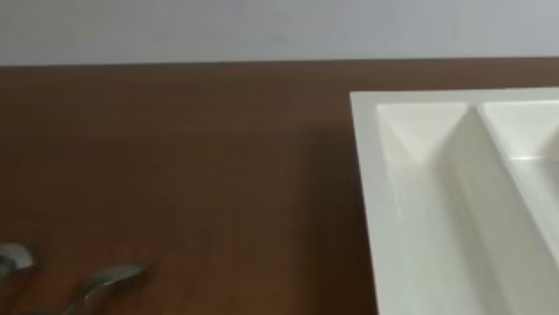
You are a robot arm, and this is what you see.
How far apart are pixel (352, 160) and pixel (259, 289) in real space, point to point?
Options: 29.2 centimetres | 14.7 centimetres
14.7 centimetres
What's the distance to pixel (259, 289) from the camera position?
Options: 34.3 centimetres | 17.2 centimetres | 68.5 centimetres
34.3 centimetres
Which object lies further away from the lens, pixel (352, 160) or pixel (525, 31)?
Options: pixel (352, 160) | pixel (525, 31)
pixel (525, 31)
